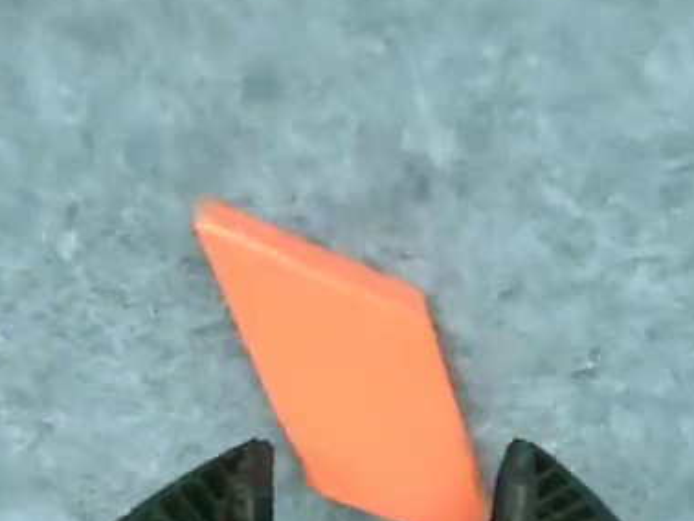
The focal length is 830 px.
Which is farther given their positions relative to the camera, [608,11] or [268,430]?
[268,430]

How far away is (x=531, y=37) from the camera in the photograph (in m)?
0.11

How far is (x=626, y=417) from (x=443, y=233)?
0.04 metres

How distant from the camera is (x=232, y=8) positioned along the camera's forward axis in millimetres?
106

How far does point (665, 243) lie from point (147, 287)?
7.5 cm

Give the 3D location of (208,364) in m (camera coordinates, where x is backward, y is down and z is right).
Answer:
(-0.128, 0.016, -0.022)

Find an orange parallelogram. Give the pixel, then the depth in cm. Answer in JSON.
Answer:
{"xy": [344, 371], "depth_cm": 11.9}

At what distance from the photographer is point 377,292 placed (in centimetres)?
11.4

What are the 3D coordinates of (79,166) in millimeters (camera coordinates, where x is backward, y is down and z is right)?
(-115, -13, -37)

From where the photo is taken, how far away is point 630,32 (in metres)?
0.11

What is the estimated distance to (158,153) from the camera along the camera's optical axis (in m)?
0.11

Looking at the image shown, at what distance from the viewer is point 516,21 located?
10.6 cm

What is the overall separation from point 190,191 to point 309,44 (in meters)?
0.03

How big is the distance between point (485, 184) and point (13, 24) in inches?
2.56

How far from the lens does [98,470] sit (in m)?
0.14

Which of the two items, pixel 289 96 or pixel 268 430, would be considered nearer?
pixel 289 96

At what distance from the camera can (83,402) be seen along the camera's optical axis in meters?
0.13
